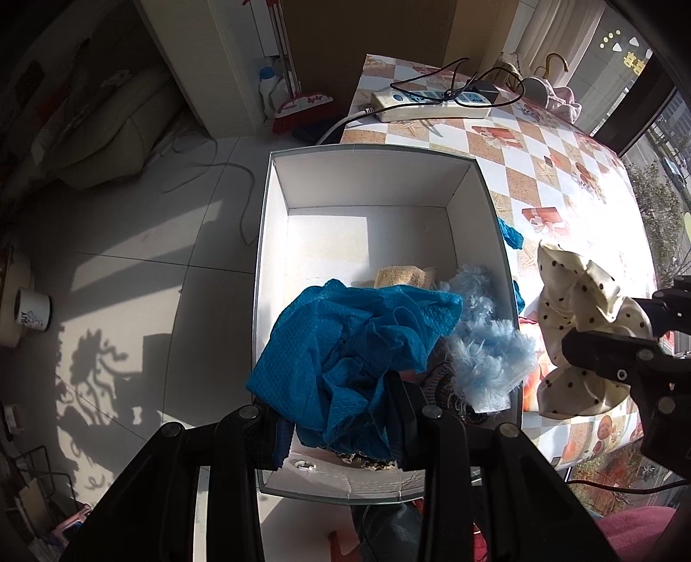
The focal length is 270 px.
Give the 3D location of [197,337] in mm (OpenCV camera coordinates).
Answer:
(-503, 153, 838)

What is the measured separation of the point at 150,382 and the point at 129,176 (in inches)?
44.92

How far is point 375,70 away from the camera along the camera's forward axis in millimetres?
391

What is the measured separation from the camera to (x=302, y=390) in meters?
0.080

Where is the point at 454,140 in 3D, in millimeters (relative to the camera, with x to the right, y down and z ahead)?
(181, -242, 339)

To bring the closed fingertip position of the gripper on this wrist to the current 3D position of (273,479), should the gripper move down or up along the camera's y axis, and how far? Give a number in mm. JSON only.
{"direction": "down", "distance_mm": 107}

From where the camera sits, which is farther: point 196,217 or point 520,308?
point 196,217

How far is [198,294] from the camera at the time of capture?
87.5 centimetres

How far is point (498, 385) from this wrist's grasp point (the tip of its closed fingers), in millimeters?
112

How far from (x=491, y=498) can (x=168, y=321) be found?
1063 millimetres

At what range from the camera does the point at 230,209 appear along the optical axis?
0.950 meters

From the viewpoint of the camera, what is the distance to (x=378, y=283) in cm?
25.7

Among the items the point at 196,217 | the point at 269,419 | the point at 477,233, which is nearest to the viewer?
the point at 269,419

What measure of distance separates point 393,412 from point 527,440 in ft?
0.152

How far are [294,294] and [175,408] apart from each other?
85.4 centimetres

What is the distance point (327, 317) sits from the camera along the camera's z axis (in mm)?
94

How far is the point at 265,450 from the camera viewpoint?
6.5 centimetres

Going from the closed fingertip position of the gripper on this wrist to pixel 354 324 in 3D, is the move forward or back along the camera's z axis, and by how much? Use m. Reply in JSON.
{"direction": "back", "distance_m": 0.035}

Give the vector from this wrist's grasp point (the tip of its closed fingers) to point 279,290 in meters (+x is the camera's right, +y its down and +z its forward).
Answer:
(-0.060, -0.038, 0.133)

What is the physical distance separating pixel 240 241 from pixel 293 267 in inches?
28.23

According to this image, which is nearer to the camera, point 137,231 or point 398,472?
point 398,472

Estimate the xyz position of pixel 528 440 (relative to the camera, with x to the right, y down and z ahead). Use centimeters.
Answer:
(5.7, 4.4, 5.6)

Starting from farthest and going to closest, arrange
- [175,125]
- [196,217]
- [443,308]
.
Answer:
[175,125], [196,217], [443,308]

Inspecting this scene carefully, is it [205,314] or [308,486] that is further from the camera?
[205,314]

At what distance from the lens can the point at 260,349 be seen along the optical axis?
18.6 cm

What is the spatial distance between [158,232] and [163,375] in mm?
611

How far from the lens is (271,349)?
8.4cm
